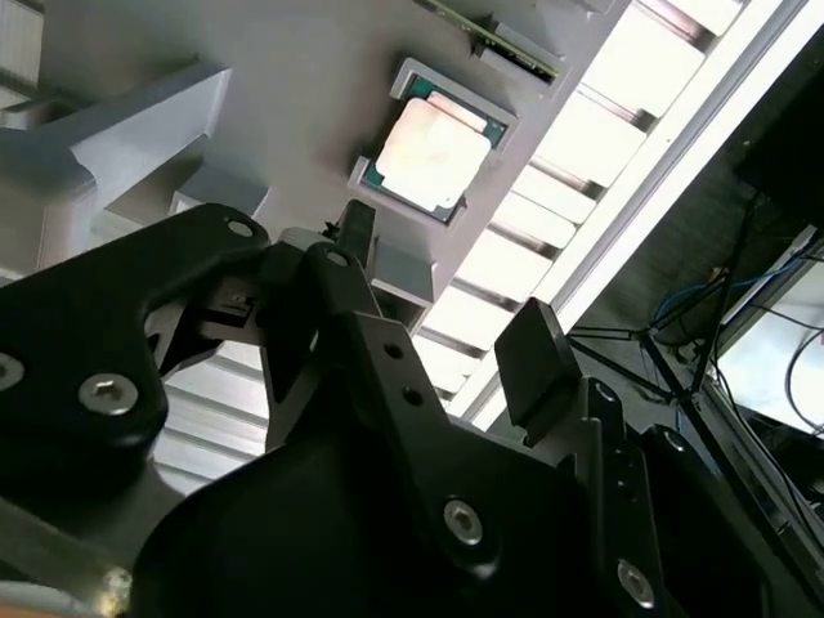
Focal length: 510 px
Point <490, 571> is 21.7 cm above the tabletop.
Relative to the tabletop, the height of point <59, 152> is 12.6 cm.
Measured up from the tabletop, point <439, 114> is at 1.8 cm.
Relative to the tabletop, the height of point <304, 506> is 21.1 cm.
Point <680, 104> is 0.0 cm above the tabletop.
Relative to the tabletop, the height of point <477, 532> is 21.3 cm.
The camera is 24.8 cm above the tabletop.
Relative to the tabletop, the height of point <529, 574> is 21.5 cm.
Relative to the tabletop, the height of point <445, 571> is 21.8 cm.
